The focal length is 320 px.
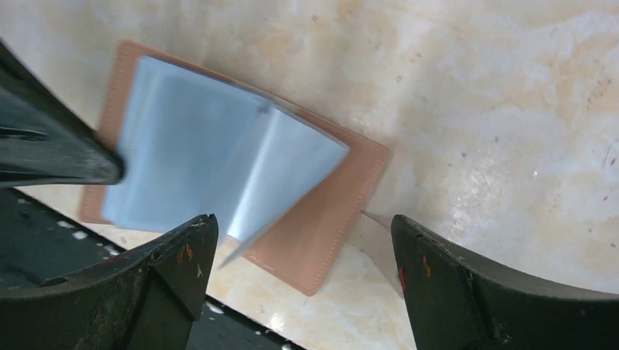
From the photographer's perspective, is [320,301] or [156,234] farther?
[156,234]

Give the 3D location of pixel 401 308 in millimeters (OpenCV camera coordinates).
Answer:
(56, 80, 192)

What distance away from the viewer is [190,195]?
189 mm

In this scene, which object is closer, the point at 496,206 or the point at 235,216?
the point at 496,206

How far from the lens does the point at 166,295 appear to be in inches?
3.82

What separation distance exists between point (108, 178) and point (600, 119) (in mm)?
251

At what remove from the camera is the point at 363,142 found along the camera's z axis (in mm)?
185

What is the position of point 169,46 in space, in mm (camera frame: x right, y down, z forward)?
(-93, -87, 208)

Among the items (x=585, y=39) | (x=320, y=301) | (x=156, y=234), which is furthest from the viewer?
(x=156, y=234)

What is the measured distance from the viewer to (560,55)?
15.5cm

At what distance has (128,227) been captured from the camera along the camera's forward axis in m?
0.184

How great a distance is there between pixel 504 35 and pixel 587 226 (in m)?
0.108

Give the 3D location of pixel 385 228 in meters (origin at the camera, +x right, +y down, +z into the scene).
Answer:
(0.045, 0.031, 0.188)

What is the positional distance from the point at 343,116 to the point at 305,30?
0.055 m

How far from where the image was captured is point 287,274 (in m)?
0.209

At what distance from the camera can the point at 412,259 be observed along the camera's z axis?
0.391 ft

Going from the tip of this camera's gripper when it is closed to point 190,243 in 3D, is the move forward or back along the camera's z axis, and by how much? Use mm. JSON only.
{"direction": "back", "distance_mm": 34}

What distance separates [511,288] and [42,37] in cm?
32.2

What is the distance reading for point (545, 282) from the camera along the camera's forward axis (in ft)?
0.241

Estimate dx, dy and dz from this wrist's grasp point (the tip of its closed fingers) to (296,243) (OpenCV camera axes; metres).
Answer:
(-0.004, 0.022, 0.055)

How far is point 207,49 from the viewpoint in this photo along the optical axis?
0.202m

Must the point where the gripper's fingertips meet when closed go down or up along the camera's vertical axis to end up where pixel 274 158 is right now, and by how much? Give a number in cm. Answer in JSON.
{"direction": "up", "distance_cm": 3.2}

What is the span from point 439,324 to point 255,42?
0.580 feet

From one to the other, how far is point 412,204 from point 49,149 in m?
0.187

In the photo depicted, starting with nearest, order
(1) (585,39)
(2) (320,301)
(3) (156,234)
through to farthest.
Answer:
(1) (585,39)
(2) (320,301)
(3) (156,234)

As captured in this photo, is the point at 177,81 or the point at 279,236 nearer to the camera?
the point at 177,81

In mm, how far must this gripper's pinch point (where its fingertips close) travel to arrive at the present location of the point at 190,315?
60
